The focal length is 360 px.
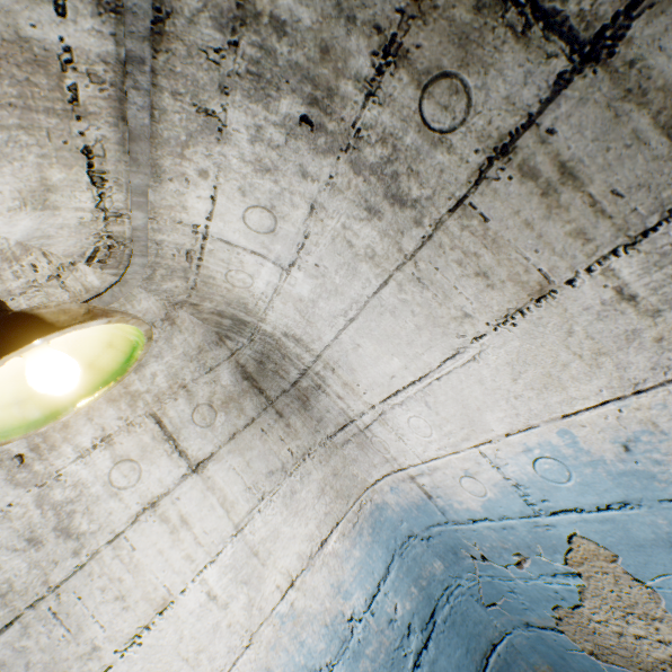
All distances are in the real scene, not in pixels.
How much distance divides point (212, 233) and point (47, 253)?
50 centimetres

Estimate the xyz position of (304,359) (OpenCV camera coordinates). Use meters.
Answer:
(-0.15, 0.11, 1.75)

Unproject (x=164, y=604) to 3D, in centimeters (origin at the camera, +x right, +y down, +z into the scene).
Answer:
(-65, 103, 137)

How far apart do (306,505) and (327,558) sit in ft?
0.82

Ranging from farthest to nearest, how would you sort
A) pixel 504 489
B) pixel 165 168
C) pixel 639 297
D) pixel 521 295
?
1. pixel 504 489
2. pixel 165 168
3. pixel 521 295
4. pixel 639 297

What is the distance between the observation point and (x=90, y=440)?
56.2 inches

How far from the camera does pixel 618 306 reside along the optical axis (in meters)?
0.84

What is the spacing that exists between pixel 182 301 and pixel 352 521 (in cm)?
135

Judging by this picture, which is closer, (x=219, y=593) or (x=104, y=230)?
(x=104, y=230)

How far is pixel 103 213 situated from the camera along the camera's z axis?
3.72 feet

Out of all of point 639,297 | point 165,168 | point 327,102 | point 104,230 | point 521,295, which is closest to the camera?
point 639,297

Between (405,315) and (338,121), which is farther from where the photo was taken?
(405,315)

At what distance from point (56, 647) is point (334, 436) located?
1.27m

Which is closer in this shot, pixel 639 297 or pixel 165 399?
pixel 639 297

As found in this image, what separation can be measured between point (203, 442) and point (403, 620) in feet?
4.14

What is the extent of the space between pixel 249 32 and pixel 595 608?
2.18 meters

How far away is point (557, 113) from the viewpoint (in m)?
0.73

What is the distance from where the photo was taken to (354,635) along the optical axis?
5.18 feet

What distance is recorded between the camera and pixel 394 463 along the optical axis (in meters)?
1.76

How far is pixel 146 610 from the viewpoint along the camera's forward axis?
1.34 meters

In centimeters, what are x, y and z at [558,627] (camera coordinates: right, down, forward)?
(99, 130, 159)

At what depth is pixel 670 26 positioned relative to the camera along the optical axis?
1.94ft

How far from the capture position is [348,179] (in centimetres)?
103
